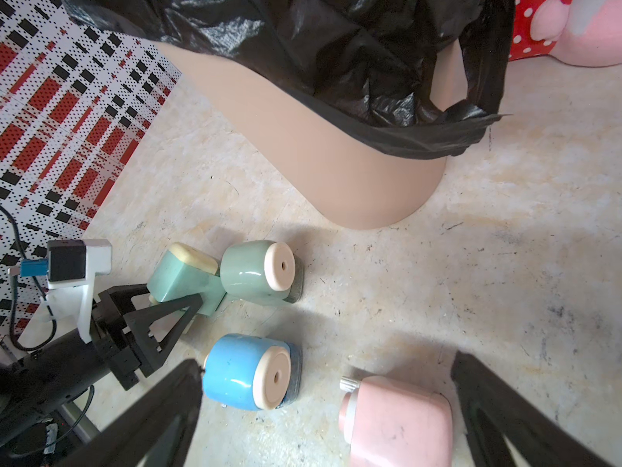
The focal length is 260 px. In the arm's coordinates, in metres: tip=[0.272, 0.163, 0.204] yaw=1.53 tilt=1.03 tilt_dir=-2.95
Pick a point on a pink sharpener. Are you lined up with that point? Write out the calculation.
Pink sharpener: pixel (397, 421)
Spot straight below the gripper: (385, 385)
Gap right in the image ≈ 0.005 m
Gap up in the image ≈ -0.020 m
Image right, in the arm's axes = (cos(yaw), sin(yaw)) = (cos(1.53), sin(1.53)) = (0.041, 0.999)
Image up, in the arm's axes = (-sin(yaw), cos(yaw)) = (-0.999, 0.041)
Move = gap right * image right + gap up * image up = 0.005 * (0.041, 0.999) + (-0.020) * (-0.999, 0.041) = (0.020, 0.004) m
Goal = tip + move = (0.272, 0.163) + (0.020, 0.004) = (0.292, 0.167) m
Distance to move = sqrt(0.020^2 + 0.004^2) = 0.02040 m
Lined up (within 0.02 m)? 0.02040 >= 0.02, so no
